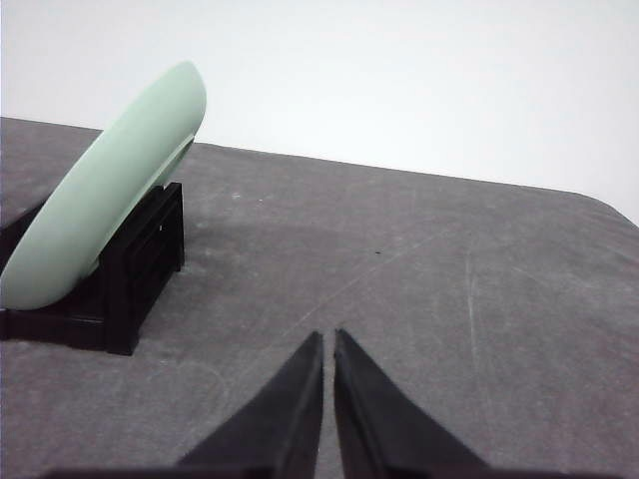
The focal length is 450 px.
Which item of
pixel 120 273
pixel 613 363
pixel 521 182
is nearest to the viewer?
pixel 120 273

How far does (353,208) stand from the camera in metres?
0.562

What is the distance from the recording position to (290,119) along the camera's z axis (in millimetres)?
687

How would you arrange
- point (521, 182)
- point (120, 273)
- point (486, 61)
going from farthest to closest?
point (521, 182) → point (486, 61) → point (120, 273)

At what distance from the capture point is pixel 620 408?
1.022ft

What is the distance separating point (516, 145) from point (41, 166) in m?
0.655

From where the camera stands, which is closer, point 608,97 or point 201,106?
point 201,106

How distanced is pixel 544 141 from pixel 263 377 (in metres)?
0.595

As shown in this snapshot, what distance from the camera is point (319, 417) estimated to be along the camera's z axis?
105mm

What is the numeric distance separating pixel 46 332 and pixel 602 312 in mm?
453

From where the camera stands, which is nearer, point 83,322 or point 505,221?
point 83,322

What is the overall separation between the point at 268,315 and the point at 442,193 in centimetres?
38.4

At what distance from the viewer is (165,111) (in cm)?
24.8

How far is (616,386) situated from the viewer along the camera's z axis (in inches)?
13.03

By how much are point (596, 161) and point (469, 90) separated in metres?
0.234

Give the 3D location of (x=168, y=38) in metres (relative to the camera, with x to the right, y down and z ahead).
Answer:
(-0.226, -0.283, 0.641)

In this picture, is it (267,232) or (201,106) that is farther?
(267,232)

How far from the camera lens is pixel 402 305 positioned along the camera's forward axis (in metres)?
0.388

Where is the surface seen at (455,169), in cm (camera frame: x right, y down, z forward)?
(20.2, -11.0, 71.5)

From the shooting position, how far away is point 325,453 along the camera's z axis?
9.97 inches

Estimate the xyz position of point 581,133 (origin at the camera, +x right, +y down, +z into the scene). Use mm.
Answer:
(382, -159, 685)

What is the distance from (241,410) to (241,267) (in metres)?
0.332

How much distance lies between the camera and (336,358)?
107mm
